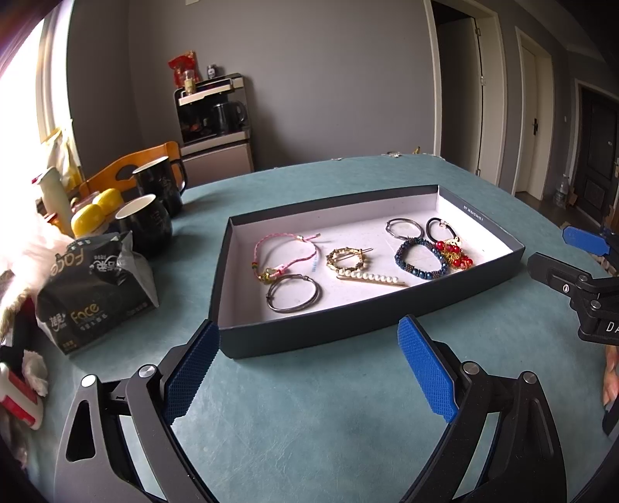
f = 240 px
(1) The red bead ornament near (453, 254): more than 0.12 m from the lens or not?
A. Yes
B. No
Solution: A. Yes
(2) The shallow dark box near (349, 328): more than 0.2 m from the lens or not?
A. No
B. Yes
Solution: A. No
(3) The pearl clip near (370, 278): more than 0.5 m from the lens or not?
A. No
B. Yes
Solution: A. No
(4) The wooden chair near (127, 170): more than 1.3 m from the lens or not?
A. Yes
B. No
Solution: B. No
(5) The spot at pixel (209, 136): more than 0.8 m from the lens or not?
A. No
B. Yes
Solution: B. Yes
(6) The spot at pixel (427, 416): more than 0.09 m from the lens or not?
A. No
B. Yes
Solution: B. Yes
